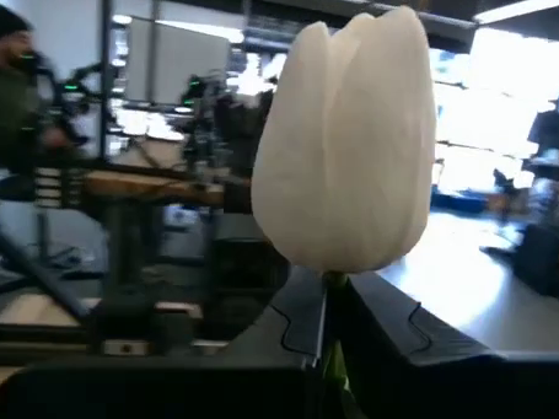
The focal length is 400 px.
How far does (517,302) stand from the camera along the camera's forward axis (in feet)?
9.242

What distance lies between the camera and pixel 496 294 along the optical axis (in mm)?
2909

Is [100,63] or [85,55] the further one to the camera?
[85,55]

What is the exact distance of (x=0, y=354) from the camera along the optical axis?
56.7 cm

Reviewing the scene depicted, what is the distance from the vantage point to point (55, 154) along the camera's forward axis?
65.89 inches

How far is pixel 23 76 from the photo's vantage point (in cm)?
184.0

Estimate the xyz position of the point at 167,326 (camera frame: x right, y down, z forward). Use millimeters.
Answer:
(-70, 74, 256)

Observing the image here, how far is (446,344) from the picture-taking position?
0.198 ft

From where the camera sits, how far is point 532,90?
4.414 m

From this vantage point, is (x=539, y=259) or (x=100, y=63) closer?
(x=100, y=63)

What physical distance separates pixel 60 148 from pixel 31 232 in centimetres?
71.3

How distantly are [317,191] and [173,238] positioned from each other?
9.153ft

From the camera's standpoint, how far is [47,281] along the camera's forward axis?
53.6 centimetres

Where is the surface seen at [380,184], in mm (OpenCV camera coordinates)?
(21, -5, 83)

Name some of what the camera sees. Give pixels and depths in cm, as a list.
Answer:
- white tulip [347, 137]: 8.2 cm

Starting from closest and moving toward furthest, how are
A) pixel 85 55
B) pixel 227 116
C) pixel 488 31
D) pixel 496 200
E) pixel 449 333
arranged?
1. pixel 449 333
2. pixel 227 116
3. pixel 85 55
4. pixel 488 31
5. pixel 496 200

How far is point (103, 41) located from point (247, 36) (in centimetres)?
304.1

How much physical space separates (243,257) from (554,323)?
3050 mm
